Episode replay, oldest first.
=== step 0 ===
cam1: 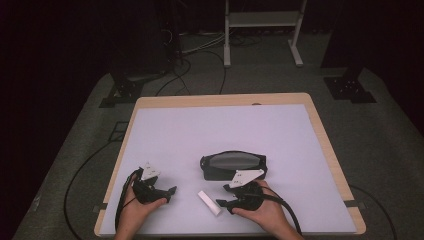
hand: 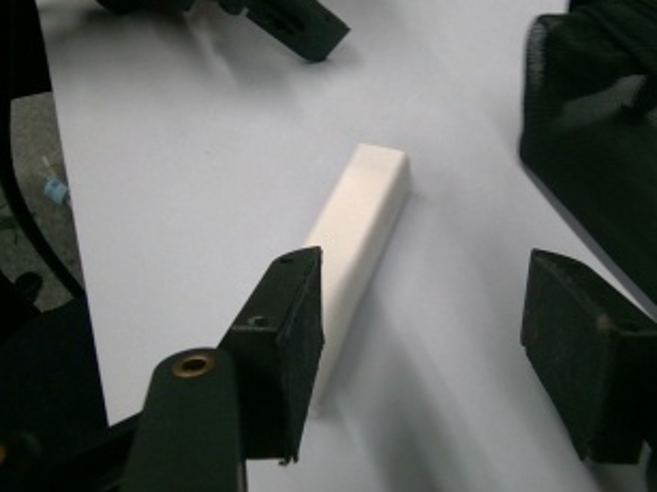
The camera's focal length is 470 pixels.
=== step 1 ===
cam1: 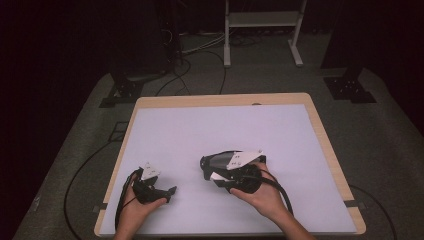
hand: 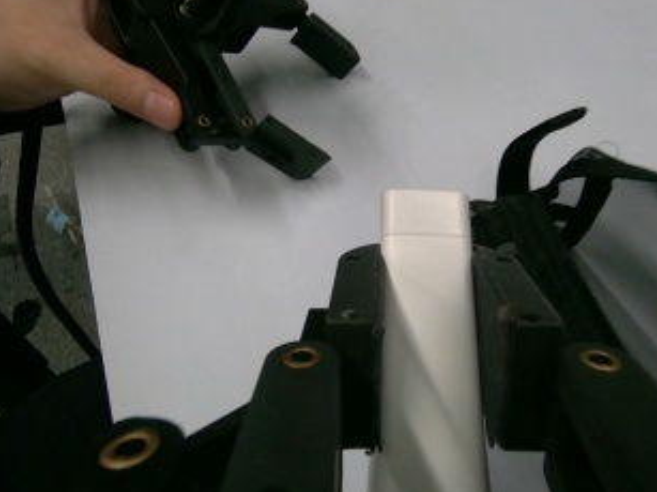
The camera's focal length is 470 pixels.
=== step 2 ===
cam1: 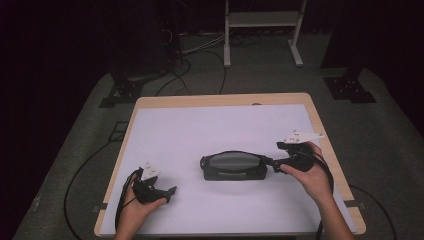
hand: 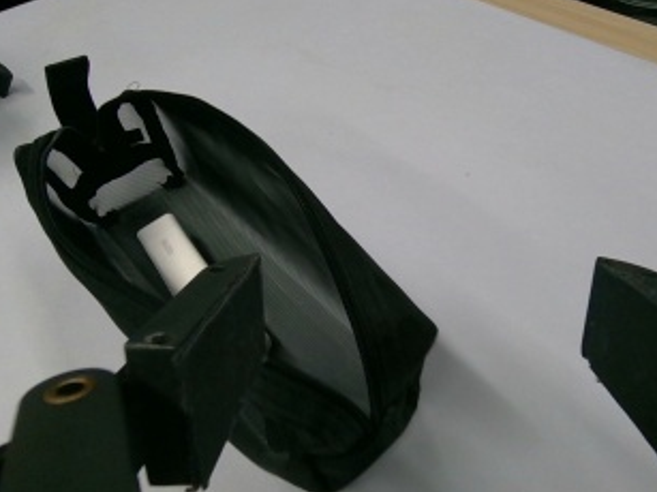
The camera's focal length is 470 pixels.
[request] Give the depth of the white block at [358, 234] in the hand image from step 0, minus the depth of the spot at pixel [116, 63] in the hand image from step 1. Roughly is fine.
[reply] -0.08 meters
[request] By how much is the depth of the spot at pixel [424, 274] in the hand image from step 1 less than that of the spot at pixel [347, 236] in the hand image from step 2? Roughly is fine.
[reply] 0.05 meters
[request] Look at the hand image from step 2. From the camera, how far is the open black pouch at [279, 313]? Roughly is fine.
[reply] 0.22 meters
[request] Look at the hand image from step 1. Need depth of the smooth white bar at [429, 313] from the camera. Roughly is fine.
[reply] 0.09 meters
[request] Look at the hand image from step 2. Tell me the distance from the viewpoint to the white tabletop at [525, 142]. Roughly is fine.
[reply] 0.27 meters
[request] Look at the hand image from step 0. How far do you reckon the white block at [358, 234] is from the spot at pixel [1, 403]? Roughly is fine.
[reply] 0.23 meters
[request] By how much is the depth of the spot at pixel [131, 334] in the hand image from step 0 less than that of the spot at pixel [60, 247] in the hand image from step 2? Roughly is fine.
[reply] 0.03 meters
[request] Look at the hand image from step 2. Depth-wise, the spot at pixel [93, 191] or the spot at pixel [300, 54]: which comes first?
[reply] the spot at pixel [93, 191]
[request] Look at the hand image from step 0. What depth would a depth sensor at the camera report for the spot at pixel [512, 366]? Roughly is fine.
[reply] 0.13 meters
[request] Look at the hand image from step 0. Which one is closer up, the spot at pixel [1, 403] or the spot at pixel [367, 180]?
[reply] the spot at pixel [367, 180]
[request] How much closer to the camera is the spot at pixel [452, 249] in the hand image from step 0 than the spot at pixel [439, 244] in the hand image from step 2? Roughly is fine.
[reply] 0.08 meters
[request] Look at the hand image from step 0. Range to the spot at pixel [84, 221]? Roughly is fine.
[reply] 0.19 meters
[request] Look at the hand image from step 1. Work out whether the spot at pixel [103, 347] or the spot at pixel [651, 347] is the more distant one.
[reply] the spot at pixel [103, 347]
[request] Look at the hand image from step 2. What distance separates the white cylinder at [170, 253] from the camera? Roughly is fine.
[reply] 0.25 meters
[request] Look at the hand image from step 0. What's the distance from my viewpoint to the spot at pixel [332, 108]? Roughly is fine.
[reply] 0.21 meters
